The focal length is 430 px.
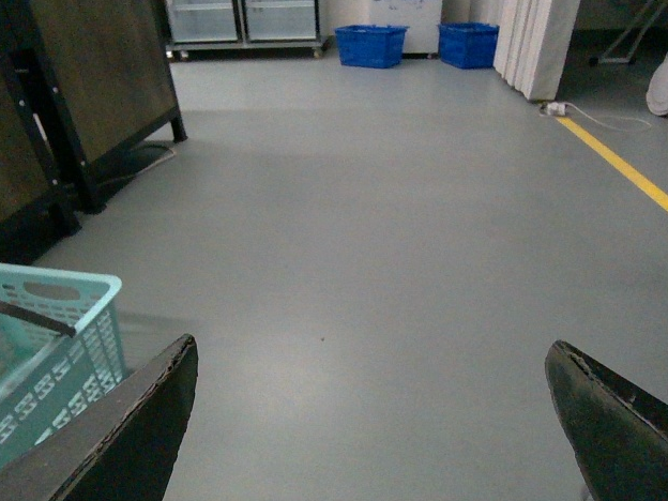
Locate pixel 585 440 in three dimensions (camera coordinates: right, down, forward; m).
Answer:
(0.051, 0.039, 0.085)

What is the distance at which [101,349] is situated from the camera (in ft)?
2.141

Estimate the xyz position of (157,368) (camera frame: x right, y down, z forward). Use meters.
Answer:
(-0.034, 0.023, 0.082)

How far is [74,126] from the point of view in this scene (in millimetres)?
1234

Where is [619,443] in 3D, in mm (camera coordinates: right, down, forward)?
(52, 35, 76)

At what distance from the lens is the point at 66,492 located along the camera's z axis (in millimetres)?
58

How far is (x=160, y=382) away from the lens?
8.0 centimetres

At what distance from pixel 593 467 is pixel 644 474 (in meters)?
0.012

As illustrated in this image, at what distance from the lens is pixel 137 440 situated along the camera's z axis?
0.073 meters

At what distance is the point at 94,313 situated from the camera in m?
0.621

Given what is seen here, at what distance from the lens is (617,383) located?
0.263ft

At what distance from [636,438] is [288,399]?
0.703 m

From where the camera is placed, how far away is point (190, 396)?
9.3 cm

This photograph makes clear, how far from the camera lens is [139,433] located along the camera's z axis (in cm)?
7.3
